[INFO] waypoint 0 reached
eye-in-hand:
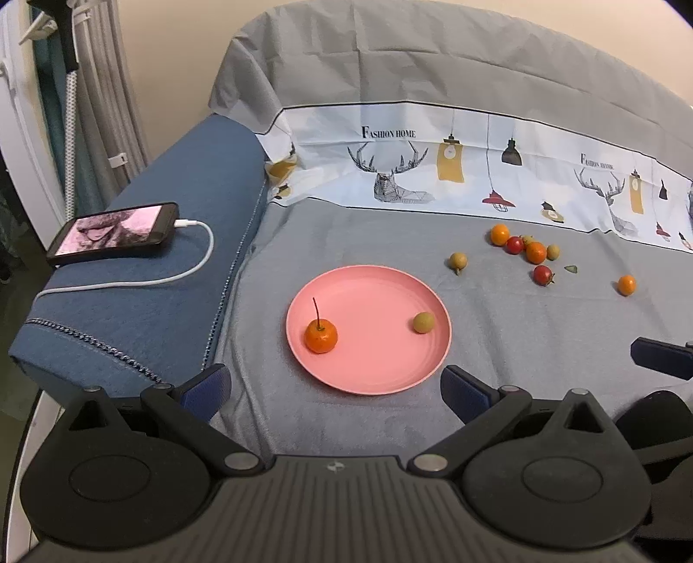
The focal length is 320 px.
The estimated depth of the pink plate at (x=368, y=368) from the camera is 14.2in.
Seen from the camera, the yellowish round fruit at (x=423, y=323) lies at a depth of 15.3in.
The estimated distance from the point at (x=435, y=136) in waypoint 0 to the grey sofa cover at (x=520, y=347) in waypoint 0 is 20.0in.
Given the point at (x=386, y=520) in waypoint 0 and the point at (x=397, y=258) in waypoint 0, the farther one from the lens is the point at (x=397, y=258) in waypoint 0.
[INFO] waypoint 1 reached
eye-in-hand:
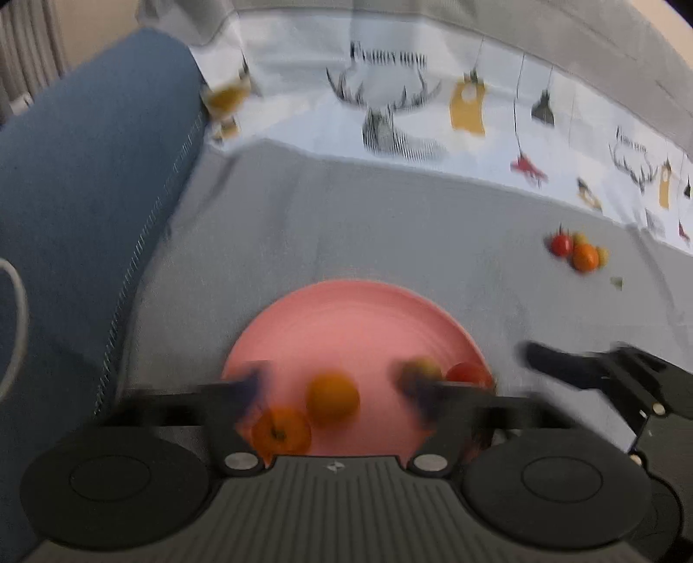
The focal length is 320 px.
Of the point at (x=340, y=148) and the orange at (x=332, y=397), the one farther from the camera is the point at (x=340, y=148).
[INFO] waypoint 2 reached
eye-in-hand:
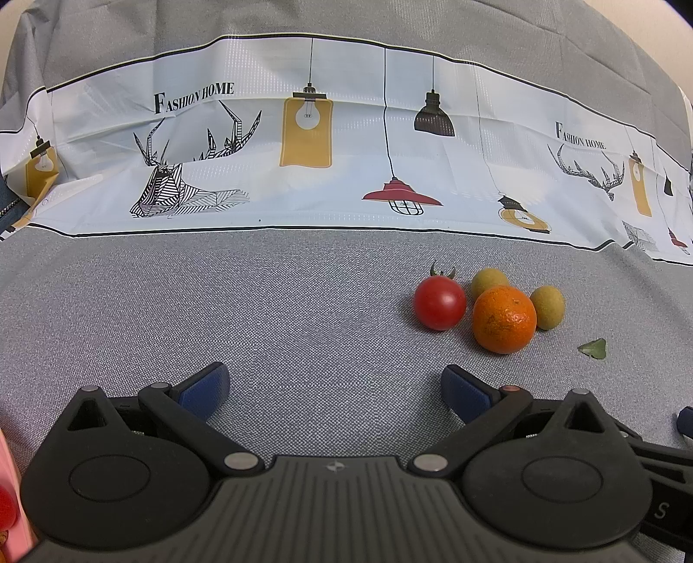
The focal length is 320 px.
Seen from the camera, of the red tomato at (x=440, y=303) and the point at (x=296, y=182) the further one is the point at (x=296, y=182).
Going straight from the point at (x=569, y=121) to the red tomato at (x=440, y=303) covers 19.6in.
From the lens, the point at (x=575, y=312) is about 7.6in away.
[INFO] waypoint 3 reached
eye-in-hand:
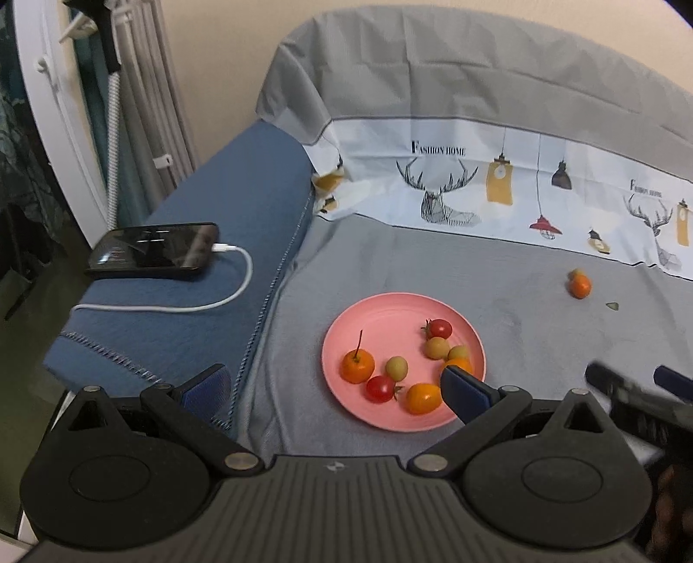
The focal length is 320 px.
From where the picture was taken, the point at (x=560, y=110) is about 20.5in away.
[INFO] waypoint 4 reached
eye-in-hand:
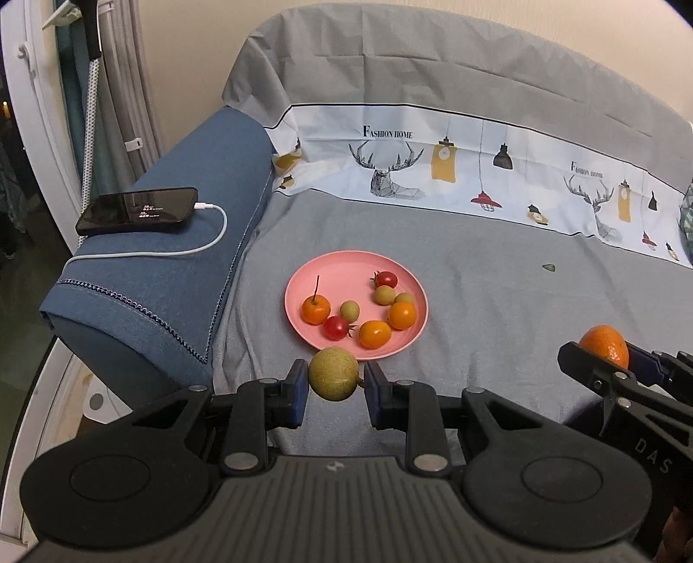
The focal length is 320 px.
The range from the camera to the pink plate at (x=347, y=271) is 19.8in.
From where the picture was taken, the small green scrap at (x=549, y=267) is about 21.4in away.
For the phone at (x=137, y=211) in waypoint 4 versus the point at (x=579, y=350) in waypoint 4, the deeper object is the phone at (x=137, y=211) in waypoint 4.
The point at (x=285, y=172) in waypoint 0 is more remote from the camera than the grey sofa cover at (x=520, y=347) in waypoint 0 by 11.5in.
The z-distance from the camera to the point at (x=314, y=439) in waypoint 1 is 7.9in.
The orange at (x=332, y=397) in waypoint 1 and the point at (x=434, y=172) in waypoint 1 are 12.7in apart.
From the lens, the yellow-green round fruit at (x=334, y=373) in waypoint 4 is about 5.3in away.
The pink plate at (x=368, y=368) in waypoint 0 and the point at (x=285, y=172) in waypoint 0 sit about 19.2in from each other.
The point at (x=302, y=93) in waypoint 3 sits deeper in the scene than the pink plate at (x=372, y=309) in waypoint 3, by 5.9in.
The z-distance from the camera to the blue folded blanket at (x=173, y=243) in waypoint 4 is 13.0in.
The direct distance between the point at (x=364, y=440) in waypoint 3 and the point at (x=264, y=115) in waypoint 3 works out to 27.0in.
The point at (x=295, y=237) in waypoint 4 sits 21.8in from the camera.
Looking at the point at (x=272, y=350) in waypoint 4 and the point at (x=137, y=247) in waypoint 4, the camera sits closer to the point at (x=137, y=247) in waypoint 4.
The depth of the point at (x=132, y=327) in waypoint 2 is 6.4in.
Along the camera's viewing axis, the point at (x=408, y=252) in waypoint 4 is 22.1in out.
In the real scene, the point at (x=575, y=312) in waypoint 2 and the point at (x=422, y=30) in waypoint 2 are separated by 15.7in, point to point.
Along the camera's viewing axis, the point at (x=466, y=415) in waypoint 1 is 3.1in out.
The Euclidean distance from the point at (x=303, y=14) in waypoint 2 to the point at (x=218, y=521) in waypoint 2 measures 18.0in.
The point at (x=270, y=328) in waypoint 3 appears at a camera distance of 16.1in.
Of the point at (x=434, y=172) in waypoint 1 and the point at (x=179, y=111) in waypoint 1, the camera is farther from the point at (x=434, y=172) in waypoint 1.
